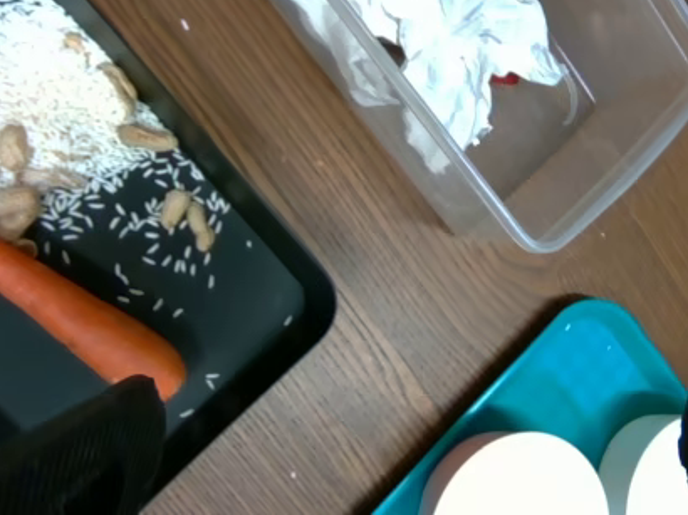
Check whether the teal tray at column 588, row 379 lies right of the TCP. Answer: Yes
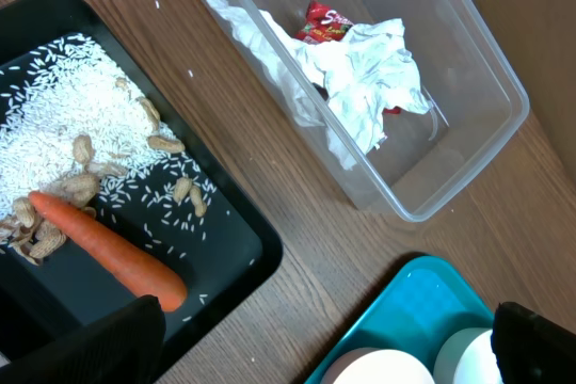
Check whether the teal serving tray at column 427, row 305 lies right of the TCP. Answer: Yes
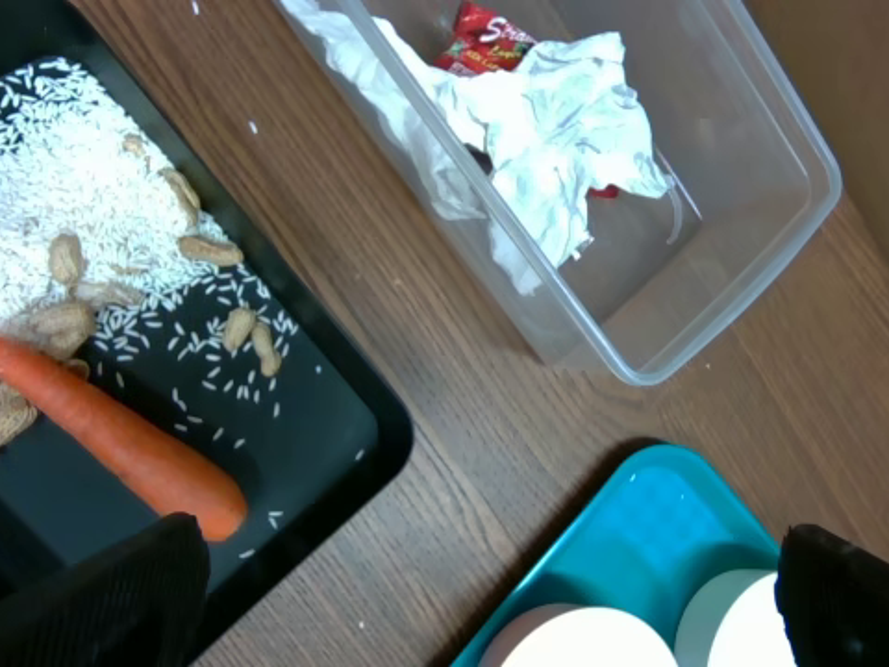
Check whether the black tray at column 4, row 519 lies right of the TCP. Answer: No
